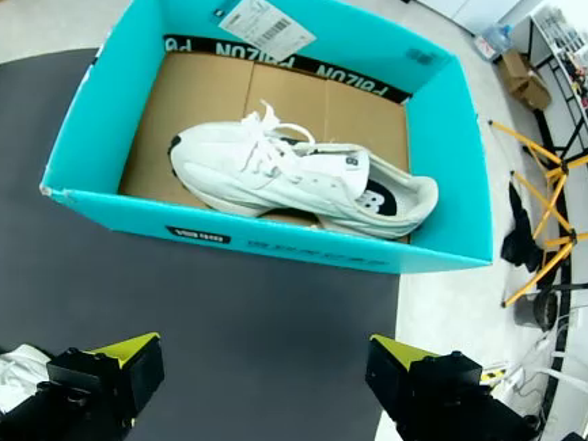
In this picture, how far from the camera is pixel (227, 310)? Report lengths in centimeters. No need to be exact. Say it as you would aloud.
Thirty-one centimetres
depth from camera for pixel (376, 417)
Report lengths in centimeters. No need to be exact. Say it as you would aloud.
Thirty-three centimetres
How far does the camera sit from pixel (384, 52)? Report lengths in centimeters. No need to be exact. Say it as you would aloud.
Thirty-three centimetres
